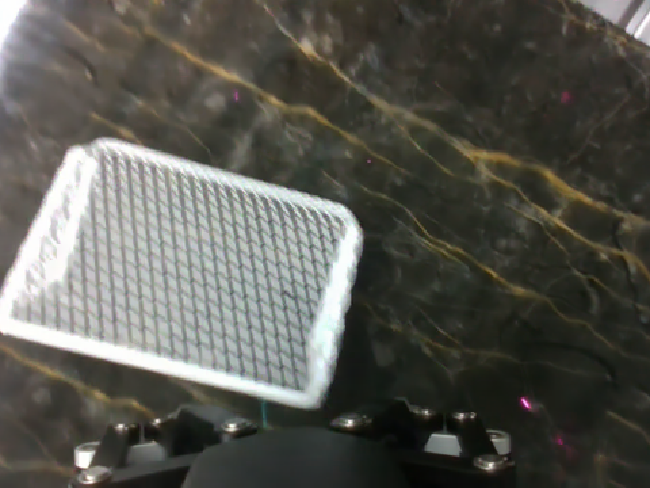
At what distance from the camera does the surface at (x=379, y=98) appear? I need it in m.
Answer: Somewhere near 0.251 m.
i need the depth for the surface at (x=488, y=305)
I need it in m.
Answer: It's about 0.266 m away.
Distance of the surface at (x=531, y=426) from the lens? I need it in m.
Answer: About 0.276 m from the camera.
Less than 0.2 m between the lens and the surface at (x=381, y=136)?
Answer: no
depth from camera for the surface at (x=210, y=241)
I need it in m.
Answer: It's 0.253 m away.
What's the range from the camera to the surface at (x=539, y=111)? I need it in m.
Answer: Its depth is about 0.255 m.
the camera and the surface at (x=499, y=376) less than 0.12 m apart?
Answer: no
